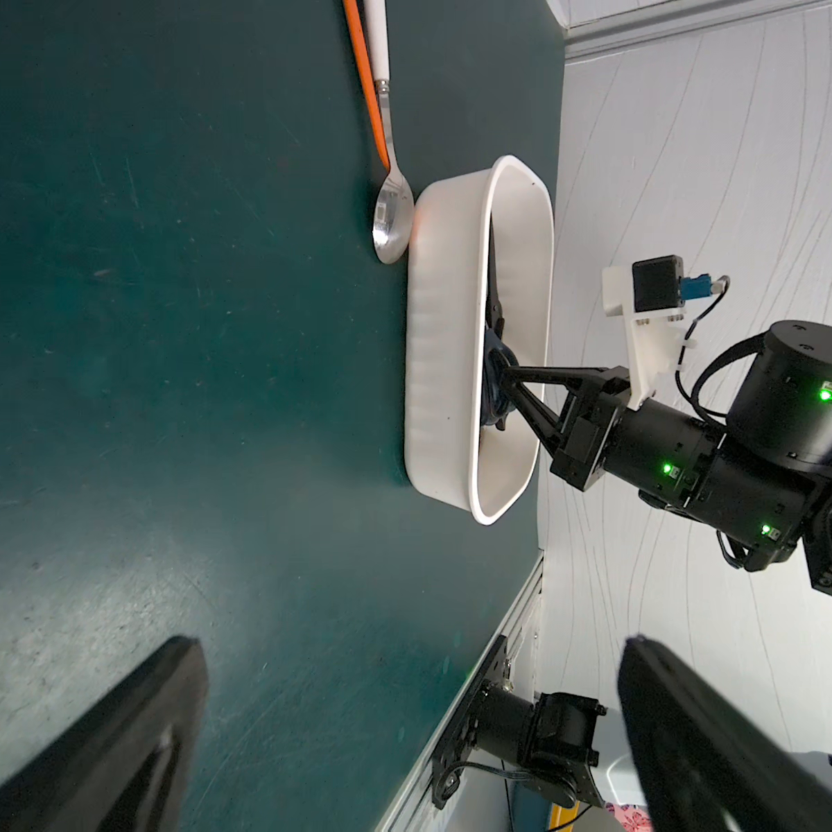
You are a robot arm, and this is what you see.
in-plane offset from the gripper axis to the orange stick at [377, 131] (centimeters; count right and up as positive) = [-2.2, 9.8]
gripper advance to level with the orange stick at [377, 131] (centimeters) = 24.8
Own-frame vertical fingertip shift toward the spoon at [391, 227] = up
